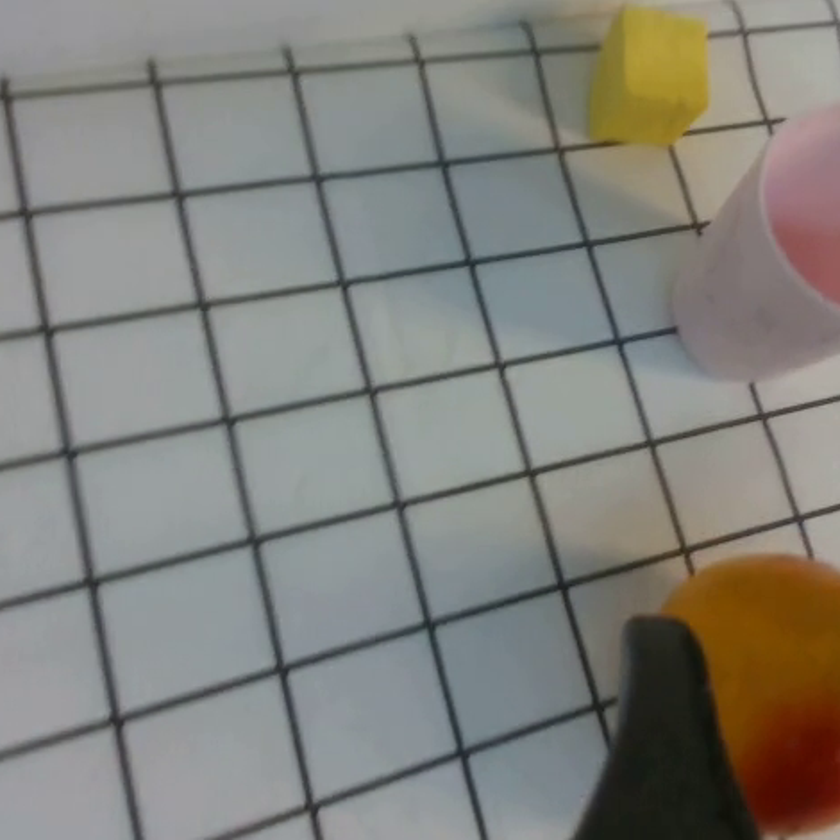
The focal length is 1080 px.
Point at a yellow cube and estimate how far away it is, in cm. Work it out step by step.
Location: (651, 75)
Edges: (594, 75), (706, 75)
Apparent size = 706 − 594 = 112 px
Real size ≈ 4.6 cm
Depth = focal length × real size ÷ apparent size = 1080 × 4.6 ÷ 112 = 44.4 cm
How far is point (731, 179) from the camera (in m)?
0.479
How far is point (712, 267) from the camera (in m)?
0.392
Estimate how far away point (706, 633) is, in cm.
32.4
